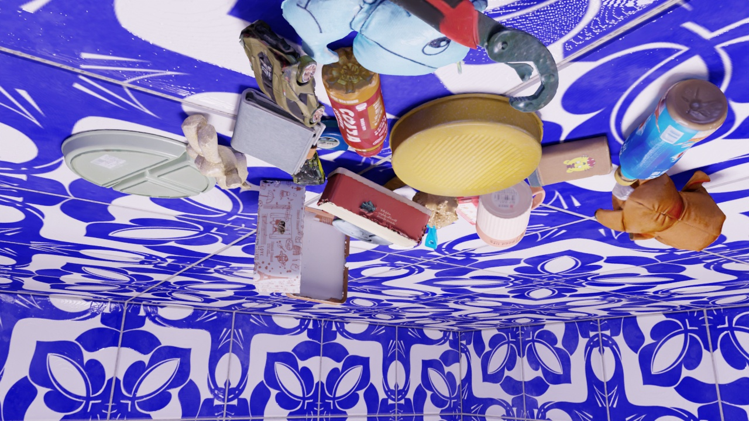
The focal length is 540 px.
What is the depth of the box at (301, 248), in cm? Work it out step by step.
Edges: (296, 184), (297, 298)
Actual span: about 20.8 cm
Apparent span = sqrt((297 - 296)^2 + (298 - 184)^2) = 114 px
Depth = focal length * actual span / apparent span = 540 * 20.8 / 114 = 98.5 cm
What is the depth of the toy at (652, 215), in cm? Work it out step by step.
Edges: (597, 220), (720, 209)
Actual span: about 19.1 cm
Apparent span = sqrt((720 - 597)^2 + (220 - 209)^2) = 123 px
Depth = focal length * actual span / apparent span = 540 * 19.1 / 123 = 83.9 cm
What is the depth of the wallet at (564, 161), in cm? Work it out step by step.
Edges: (527, 178), (611, 162)
Actual span: about 12.1 cm
Apparent span = sqrt((611 - 527)^2 + (178 - 162)^2) = 86 px
Depth = focal length * actual span / apparent span = 540 * 12.1 / 86 = 76.0 cm
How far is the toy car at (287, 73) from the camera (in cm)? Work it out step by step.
Edges: (240, 42), (324, 107)
Actual span: about 10.6 cm
Apparent span = sqrt((324 - 240)^2 + (107 - 42)^2) = 106 px
Depth = focal length * actual span / apparent span = 540 * 10.6 / 106 = 54.0 cm
